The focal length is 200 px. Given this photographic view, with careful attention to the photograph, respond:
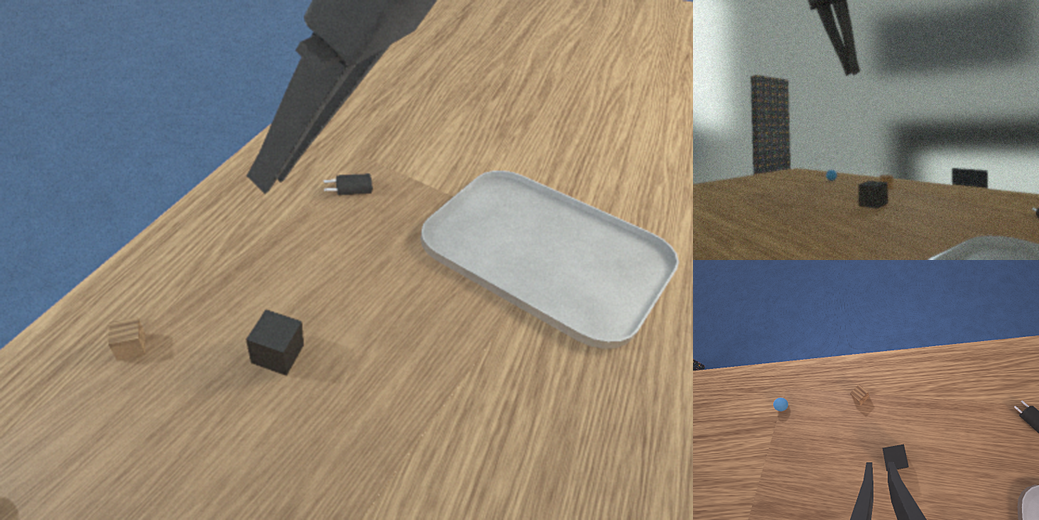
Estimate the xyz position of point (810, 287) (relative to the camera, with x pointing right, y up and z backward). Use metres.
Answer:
(-0.545, 0.992, -1.995)

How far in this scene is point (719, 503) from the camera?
1.294 ft

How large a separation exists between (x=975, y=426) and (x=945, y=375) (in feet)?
0.416

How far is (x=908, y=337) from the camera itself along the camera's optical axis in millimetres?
1623

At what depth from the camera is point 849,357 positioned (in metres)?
0.498

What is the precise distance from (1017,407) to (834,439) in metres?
0.384

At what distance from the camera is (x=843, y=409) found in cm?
44.2

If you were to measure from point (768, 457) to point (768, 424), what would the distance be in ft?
0.239

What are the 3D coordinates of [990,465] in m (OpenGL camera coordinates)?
(0.235, -0.142, -0.362)

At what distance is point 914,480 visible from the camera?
14.46 inches

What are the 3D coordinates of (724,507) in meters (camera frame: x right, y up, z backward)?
(-0.285, -0.234, -0.391)

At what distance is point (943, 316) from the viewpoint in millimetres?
1663

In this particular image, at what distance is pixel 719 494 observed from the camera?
40.2cm

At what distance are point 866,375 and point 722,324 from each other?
6.828 feet

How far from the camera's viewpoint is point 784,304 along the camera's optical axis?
1.942 m

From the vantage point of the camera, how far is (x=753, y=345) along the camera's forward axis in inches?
70.24
